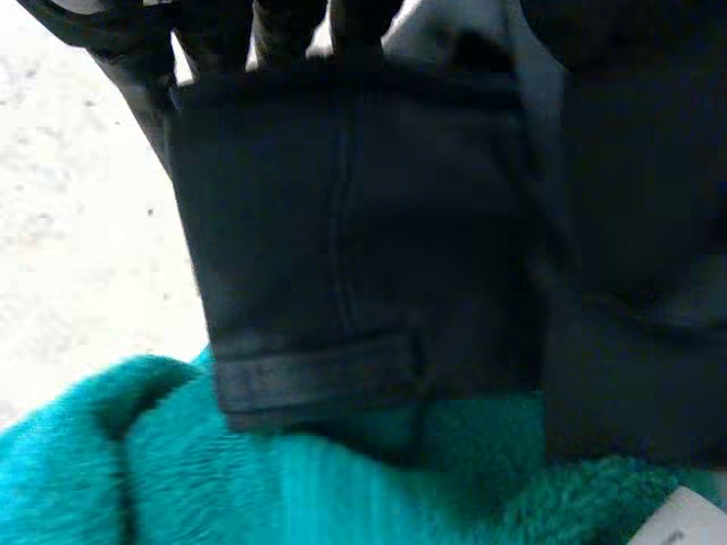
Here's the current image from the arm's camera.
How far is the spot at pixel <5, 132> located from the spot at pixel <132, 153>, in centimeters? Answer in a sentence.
The spot at pixel <5, 132> and the spot at pixel <132, 153> are 10.9 cm apart.
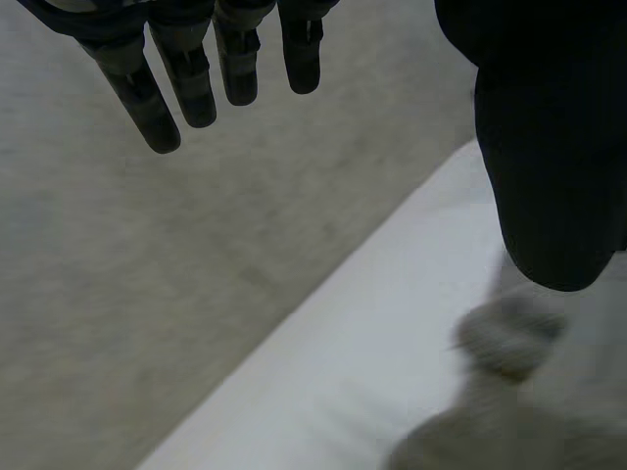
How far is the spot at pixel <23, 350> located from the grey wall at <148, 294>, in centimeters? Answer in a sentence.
The spot at pixel <23, 350> and the grey wall at <148, 294> are 18.0 cm apart.
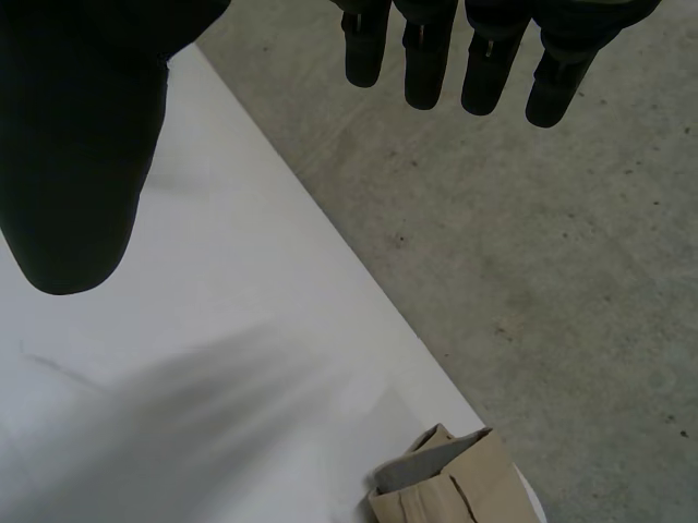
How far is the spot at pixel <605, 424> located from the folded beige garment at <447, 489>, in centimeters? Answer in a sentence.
The spot at pixel <605, 424> and the folded beige garment at <447, 489> are 40.8 cm apart.
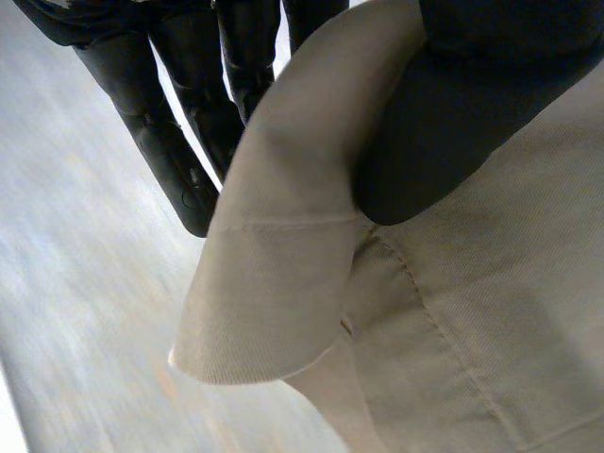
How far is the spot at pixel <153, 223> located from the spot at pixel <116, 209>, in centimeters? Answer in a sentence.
The spot at pixel <153, 223> and the spot at pixel <116, 209> are 8.9 cm apart.
